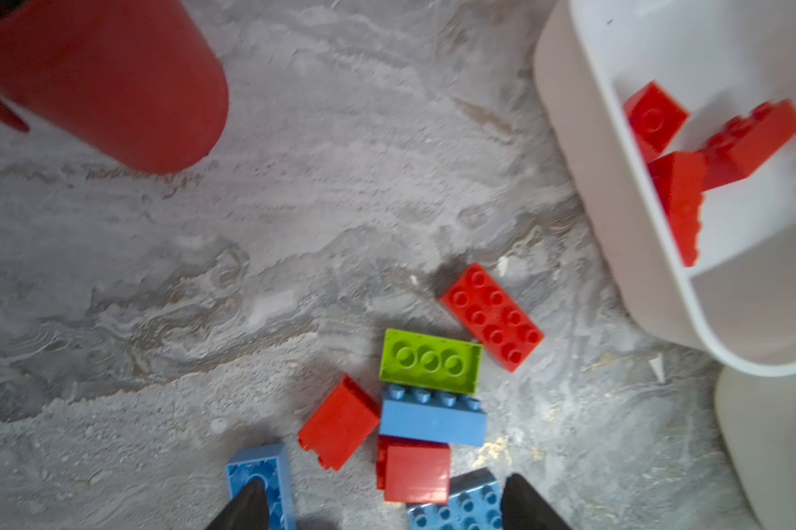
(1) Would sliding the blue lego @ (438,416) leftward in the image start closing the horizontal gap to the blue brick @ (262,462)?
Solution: Yes
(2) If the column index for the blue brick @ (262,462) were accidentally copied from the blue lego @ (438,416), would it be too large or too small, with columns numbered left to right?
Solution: Too large
